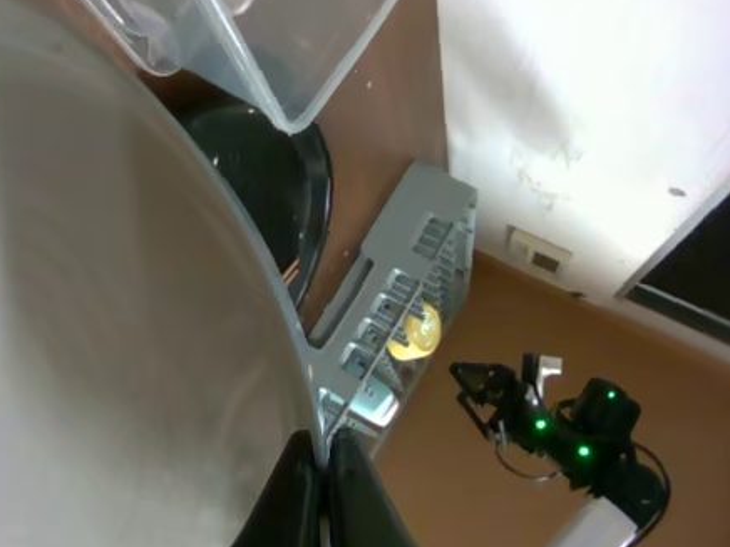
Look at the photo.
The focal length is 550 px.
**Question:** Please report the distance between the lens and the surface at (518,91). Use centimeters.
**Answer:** 69.3 cm

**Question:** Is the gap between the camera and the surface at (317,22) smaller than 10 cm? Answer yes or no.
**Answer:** No

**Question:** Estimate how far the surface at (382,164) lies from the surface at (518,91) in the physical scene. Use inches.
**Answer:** 7.6 in

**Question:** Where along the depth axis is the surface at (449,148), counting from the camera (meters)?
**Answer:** 0.921 m

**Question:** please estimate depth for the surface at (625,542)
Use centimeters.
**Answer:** 64.6 cm

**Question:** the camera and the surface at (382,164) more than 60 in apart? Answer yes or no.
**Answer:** No

